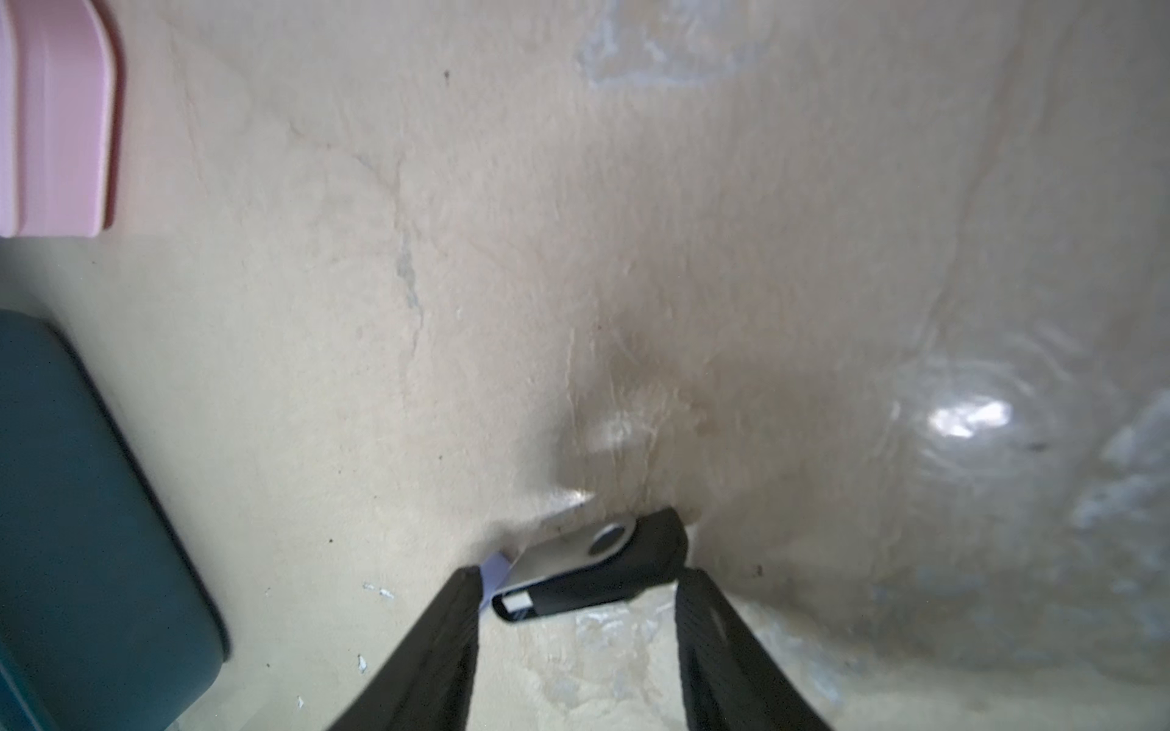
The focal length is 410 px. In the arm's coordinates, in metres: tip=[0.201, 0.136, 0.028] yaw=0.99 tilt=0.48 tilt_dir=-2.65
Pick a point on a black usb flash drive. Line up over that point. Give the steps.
Black usb flash drive: at (590, 570)
Going straight down, the gripper lands at: (582, 594)
Offset right in the picture ~ 0.001 m
Offset up in the picture ~ 0.006 m
Picture right, in the arm's axes = (cos(yaw), sin(yaw)) = (cos(0.99), sin(0.99)) = (0.549, 0.836)
Picture up, in the arm's axes = (-sin(yaw), cos(yaw)) = (-0.836, 0.549)
Move = offset right * picture right + offset up * picture up = 0.001 * (0.549, 0.836) + 0.006 * (-0.836, 0.549) = (-0.004, 0.004) m
New position = tip + move = (0.201, 0.136) + (-0.004, 0.004) = (0.197, 0.140) m
Distance to move = sqrt((-0.004)**2 + 0.004**2) = 0.006 m
Lined up before moving (within 0.02 m)? 0.006 < 0.02, so yes
